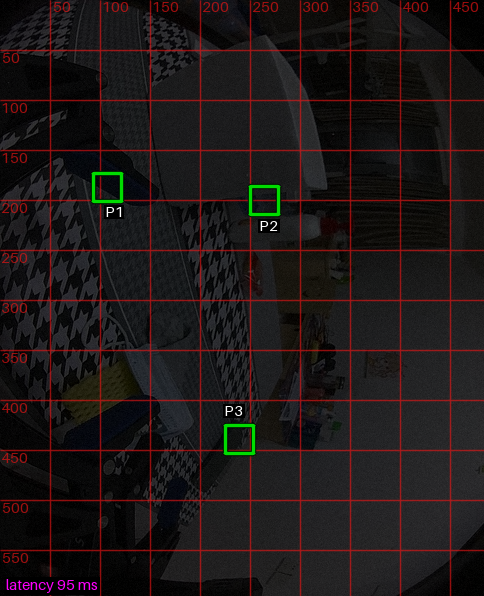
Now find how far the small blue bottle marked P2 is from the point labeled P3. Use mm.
482 millimeters.
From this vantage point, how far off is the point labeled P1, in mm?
81 millimeters.
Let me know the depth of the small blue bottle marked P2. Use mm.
369 millimeters.
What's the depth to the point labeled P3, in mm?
433 millimeters.
